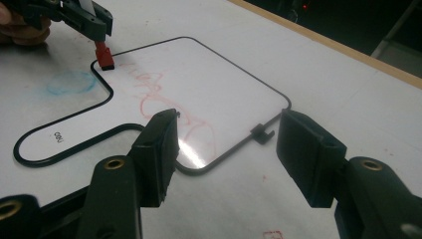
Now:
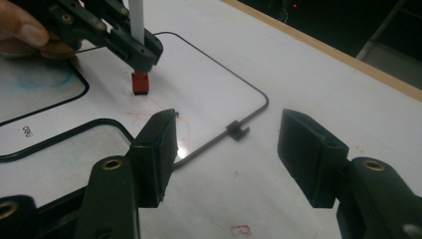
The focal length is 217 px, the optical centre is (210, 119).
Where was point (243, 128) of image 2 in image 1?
[267, 132]
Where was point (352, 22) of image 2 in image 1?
[365, 21]
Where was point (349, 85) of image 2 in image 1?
[372, 85]
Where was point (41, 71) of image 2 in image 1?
[67, 78]
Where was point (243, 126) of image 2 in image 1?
[267, 130]
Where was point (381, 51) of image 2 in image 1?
[397, 50]
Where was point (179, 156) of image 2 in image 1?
[206, 161]
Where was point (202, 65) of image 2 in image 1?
[221, 68]
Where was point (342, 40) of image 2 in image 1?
[355, 40]
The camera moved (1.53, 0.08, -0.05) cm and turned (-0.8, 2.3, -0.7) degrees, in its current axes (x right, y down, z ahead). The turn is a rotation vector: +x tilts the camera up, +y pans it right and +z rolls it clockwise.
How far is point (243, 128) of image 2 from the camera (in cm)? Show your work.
In image 1: (267, 132)
Lens distortion: small
Without the rotation = (267, 132) rotated by (0.8, -2.3, 0.7) degrees = (258, 129)
Shift in x = 258 − 243 = 15 px
Pixels from centre = 258 − 210 = 48 px
Depth = (focal length × move right − pixels from centre × move ahead) / shift = (217 × 1.53 − 48 × (-0.05)) / 15 = (332.01 − (-2.4)) / 15 = 334.41 / 15 = 22.3 cm
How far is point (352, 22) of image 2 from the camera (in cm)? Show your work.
In image 1: (365, 21)
Lens distortion: small
Without the rotation = (365, 21) rotated by (0.8, -2.3, 0.7) degrees = (354, 22)
Shift in x = 354 − 352 = 2 px, too small to triangulate
Depth by eye ≈ 144.0 cm
